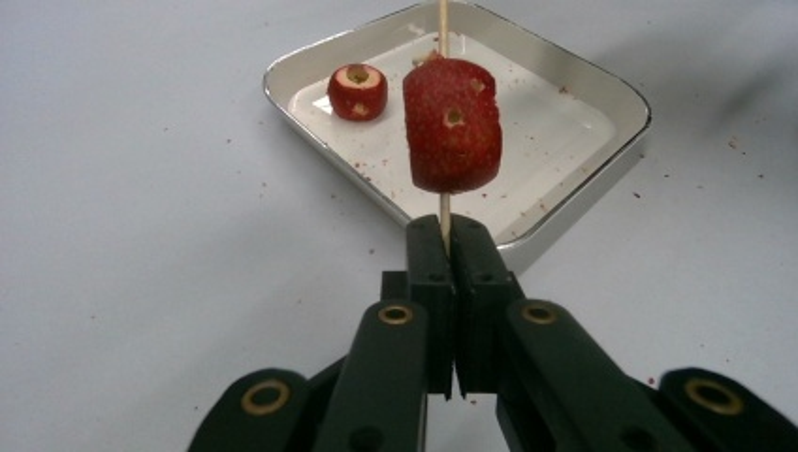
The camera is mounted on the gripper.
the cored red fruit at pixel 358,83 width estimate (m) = 0.028
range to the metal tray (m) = 0.219
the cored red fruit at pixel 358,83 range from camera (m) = 0.200
